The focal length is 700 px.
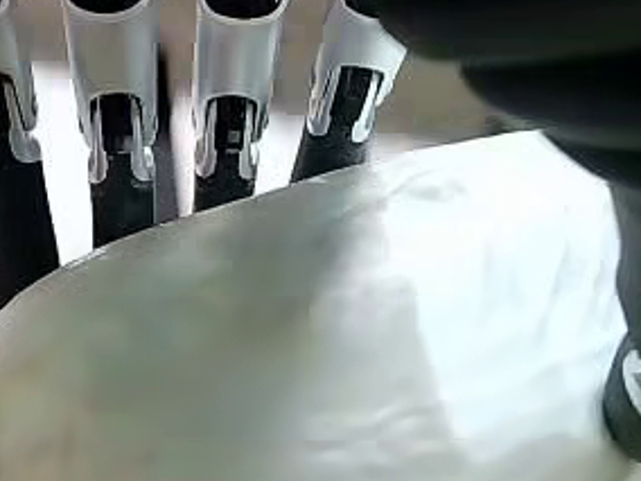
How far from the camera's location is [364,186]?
4.94 inches

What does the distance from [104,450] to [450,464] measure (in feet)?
0.17

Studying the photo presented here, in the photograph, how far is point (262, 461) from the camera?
0.10 metres

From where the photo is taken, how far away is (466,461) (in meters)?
0.11

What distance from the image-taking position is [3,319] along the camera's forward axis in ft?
0.33

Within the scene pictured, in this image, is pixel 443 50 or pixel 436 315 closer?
pixel 443 50

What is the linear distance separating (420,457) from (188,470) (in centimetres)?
3.6

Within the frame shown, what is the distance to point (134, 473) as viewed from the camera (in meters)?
0.10

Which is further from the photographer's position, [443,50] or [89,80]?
[89,80]

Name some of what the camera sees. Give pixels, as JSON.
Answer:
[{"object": "cabbage", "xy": [296, 466]}]

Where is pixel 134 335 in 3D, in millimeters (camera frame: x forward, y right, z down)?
(102, -27, 14)

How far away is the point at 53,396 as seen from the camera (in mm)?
96

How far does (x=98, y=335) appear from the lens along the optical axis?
100mm

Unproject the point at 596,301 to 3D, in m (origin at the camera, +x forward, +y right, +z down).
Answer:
(0.130, 0.045, 0.011)

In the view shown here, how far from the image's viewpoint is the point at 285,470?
10.3 centimetres

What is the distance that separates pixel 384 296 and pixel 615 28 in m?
0.06

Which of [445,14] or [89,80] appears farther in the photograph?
[89,80]
